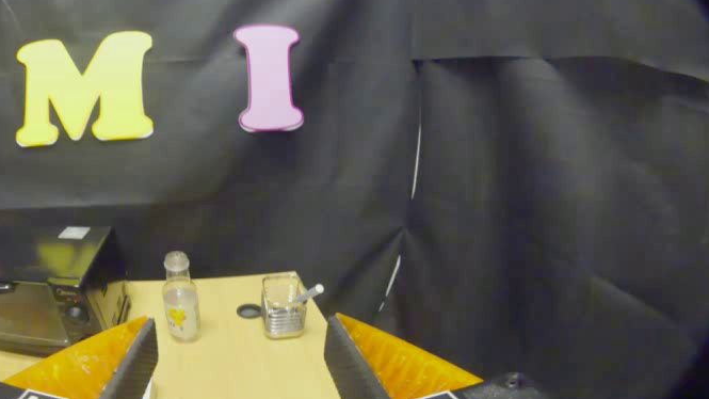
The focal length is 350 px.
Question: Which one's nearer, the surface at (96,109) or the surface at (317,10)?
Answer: the surface at (96,109)

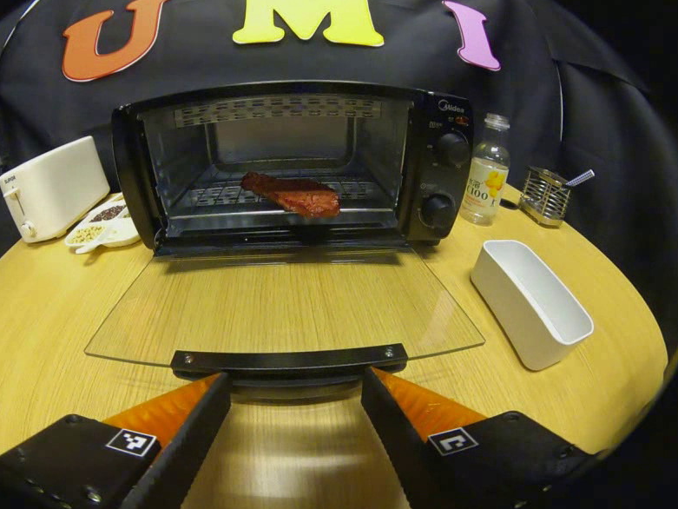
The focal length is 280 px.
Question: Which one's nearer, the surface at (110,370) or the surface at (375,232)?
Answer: the surface at (110,370)

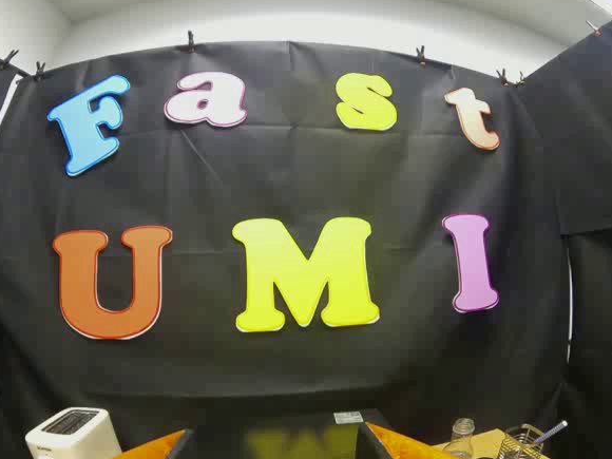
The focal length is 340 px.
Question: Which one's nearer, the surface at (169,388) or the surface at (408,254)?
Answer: the surface at (169,388)

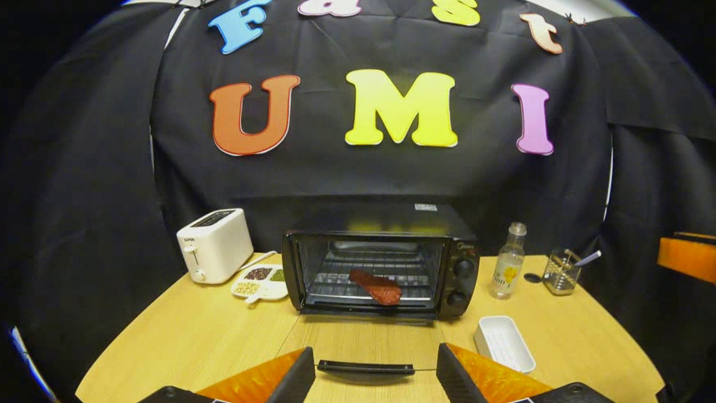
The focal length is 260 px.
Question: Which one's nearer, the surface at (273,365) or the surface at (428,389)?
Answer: the surface at (273,365)

